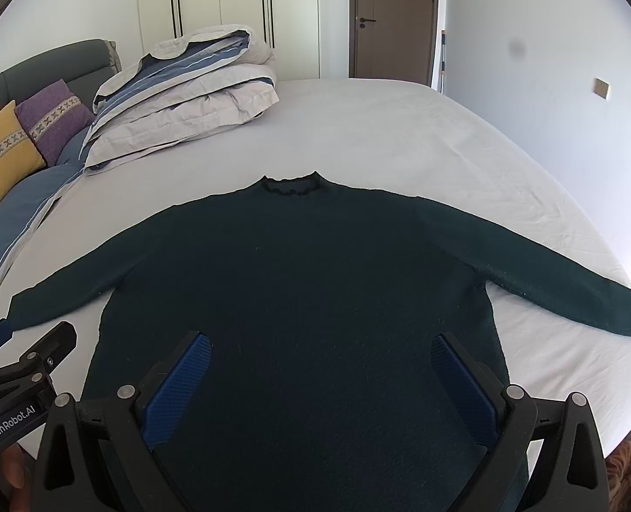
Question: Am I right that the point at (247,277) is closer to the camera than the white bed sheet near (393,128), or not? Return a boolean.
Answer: True

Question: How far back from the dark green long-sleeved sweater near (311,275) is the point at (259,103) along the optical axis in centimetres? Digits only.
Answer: 34.4

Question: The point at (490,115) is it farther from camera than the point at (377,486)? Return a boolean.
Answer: True

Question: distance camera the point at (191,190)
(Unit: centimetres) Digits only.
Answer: 52.8

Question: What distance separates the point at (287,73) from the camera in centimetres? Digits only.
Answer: 198.4

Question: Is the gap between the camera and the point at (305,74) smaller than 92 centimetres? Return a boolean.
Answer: False

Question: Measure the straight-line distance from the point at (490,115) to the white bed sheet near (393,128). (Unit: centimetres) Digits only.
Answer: 170.2

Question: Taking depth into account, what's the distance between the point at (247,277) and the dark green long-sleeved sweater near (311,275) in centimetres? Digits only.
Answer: 8.6

